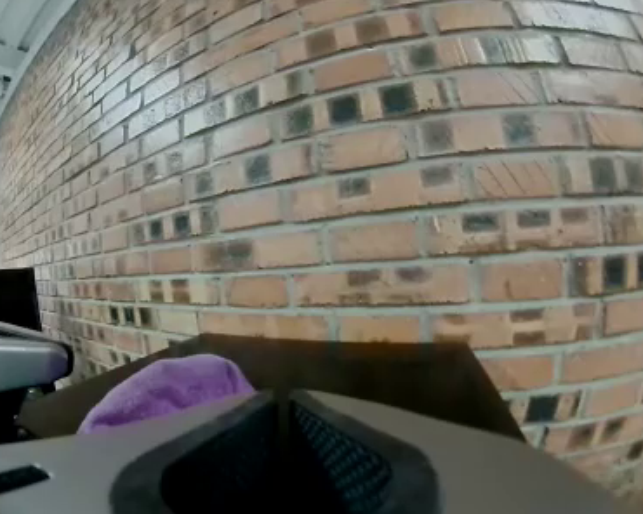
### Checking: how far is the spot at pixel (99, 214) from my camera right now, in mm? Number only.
510

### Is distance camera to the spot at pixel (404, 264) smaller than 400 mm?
Yep.

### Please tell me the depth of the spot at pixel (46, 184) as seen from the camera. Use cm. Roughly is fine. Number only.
62

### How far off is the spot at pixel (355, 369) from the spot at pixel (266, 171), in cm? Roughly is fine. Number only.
30

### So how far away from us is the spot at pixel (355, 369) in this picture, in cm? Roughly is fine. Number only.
24

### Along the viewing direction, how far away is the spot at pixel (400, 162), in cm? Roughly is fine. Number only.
32

